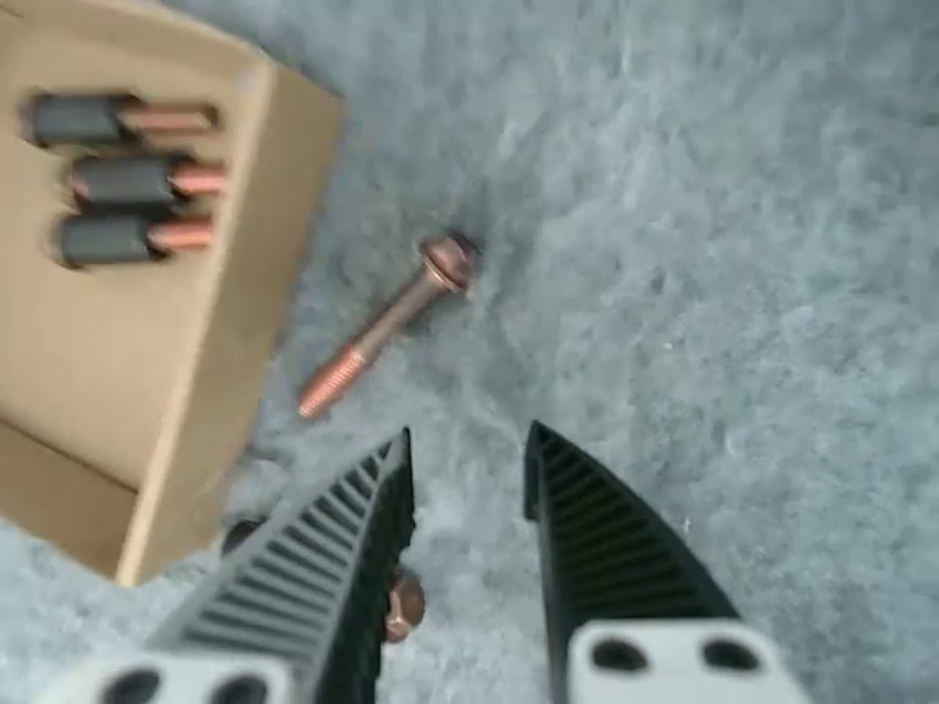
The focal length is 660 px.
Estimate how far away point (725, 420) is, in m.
0.171
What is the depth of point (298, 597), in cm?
8.4
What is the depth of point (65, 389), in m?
0.232
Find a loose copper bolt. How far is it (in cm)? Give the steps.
Pixel: (389, 327)
Edges: (318, 416), (467, 240)
Size in the image = sqrt((467 - 318)**2 + (416 - 240)**2) = 231 px
True size ~ 7.0 cm
Depth = focal length * true size / size in the image = 660 * 7.0 / 231 = 20.0 cm
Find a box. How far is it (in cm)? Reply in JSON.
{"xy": [163, 368], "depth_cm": 22.0}
